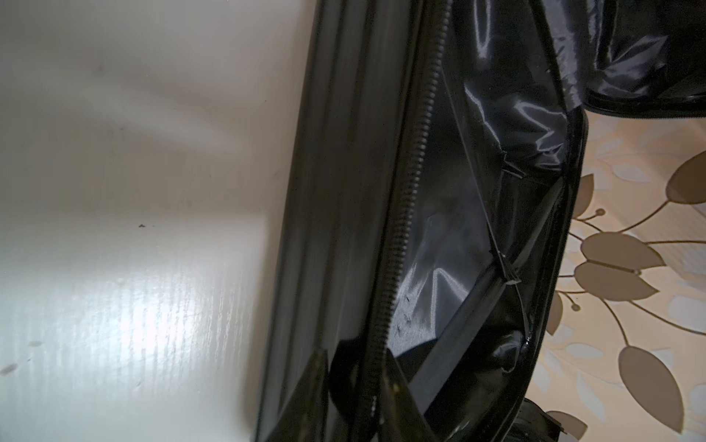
Prompt: i need the depth for point (62,181)
Spell it out.
Response: Ten centimetres.

Prompt: i need the depth for point (117,290)
Spell it out.
Response: Eleven centimetres.

Prompt: i need the depth for point (237,216)
Spell it out.
Response: Fourteen centimetres.

Prompt: i need the depth for point (568,157)
Spell it out.
Response: Thirty-one centimetres.

Prompt: i need the depth for point (153,246)
Spell it out.
Response: Twelve centimetres.

Prompt: i need the depth for point (368,382)
Spell it out.
Response: Seven centimetres.

Prompt: How far apart are point (237,216) and point (62,181) in real space, point to point? Spell it out.
Response: Seven centimetres.

Prompt: i need the depth for point (277,53)
Spell it out.
Response: Fourteen centimetres.

